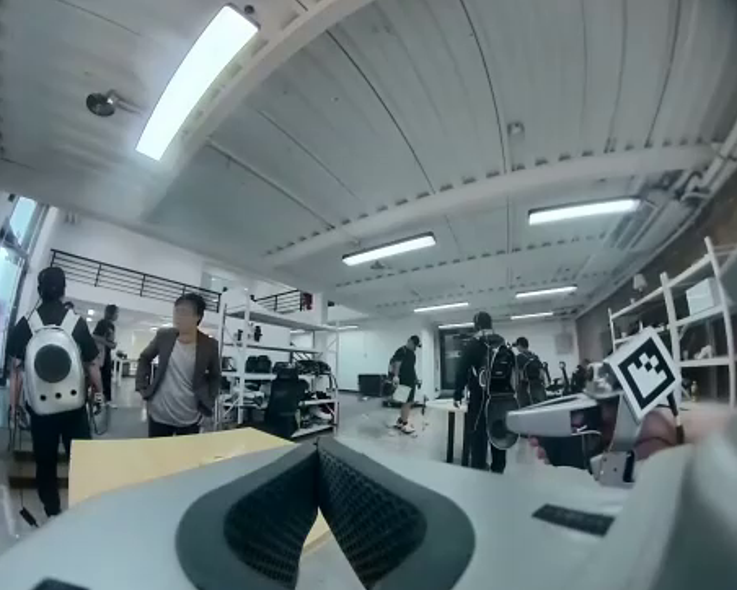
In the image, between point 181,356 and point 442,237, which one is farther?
point 442,237

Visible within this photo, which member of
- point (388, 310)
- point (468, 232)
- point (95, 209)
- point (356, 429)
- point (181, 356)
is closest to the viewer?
point (181, 356)

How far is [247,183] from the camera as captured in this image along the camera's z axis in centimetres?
210.6

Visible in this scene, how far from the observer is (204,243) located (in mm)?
2716

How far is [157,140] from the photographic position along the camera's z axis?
109.1 centimetres

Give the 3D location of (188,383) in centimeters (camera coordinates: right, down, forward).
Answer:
(-115.2, 56.9, 125.0)

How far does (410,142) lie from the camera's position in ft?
6.15

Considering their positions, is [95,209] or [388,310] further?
[388,310]

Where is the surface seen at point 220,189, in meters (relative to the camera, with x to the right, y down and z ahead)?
(-1.420, -1.105, 2.109)

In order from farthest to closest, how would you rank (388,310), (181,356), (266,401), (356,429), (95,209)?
(388,310) > (356,429) > (266,401) > (95,209) > (181,356)

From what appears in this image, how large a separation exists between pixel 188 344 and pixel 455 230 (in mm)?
3197

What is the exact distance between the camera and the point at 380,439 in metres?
3.56

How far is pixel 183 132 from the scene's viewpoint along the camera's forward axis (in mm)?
1401

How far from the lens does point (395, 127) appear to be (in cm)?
173.5

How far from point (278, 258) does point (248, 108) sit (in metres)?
2.30

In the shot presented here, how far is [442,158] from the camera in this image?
205.3 centimetres

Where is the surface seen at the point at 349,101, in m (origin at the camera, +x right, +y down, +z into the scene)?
(-0.069, -1.321, 1.490)

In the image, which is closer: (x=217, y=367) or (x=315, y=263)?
(x=217, y=367)

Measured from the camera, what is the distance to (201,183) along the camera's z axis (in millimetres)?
1961

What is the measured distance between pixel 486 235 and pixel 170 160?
3672 millimetres

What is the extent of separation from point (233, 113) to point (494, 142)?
6.546 feet

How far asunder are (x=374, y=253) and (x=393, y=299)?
320.1 centimetres

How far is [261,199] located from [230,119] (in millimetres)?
989
